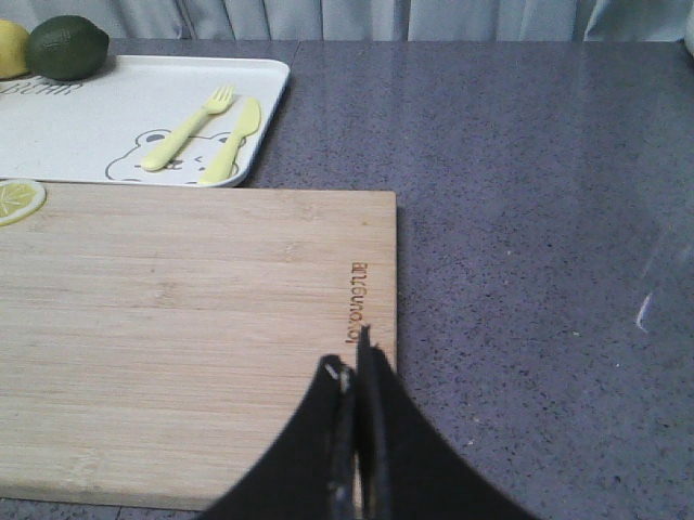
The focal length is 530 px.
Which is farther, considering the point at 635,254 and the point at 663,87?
the point at 663,87

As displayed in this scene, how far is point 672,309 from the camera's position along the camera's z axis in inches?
13.32

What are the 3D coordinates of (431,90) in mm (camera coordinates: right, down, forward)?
(97, -174, 594)

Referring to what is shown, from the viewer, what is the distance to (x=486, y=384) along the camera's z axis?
0.979ft

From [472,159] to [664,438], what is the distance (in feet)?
0.904

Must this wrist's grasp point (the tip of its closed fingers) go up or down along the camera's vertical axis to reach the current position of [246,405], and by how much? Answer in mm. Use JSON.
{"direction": "down", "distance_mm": 48}

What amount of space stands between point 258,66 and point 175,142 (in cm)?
18.9

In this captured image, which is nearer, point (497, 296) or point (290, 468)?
point (290, 468)

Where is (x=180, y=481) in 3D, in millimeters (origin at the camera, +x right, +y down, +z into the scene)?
(-74, 106, 243)

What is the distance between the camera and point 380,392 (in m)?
0.093

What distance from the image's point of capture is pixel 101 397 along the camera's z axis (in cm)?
27.8

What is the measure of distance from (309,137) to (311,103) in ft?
0.243

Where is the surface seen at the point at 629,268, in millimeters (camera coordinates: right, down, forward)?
(195, 14, 368)

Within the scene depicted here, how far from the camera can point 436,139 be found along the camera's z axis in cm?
51.0

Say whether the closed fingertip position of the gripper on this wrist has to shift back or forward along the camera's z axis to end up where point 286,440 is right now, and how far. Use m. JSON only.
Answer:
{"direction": "back", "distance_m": 0.037}

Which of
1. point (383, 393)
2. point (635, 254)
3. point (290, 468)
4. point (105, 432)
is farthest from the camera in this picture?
point (635, 254)

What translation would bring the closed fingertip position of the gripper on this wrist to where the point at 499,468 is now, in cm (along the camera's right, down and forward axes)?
(7.3, 7.5, 14.5)

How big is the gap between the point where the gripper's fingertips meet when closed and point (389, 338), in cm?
18.8

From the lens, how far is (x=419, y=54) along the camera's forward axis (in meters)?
0.675

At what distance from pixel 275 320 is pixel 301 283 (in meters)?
0.034

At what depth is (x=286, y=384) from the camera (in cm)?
28.1

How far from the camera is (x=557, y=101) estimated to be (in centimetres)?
56.7

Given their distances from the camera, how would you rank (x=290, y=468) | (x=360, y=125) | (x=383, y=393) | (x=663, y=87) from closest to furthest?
1. (x=290, y=468)
2. (x=383, y=393)
3. (x=360, y=125)
4. (x=663, y=87)

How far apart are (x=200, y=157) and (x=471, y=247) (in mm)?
254

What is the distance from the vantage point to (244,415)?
267mm

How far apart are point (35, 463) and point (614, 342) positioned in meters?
0.315

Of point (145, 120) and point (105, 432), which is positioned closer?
point (105, 432)
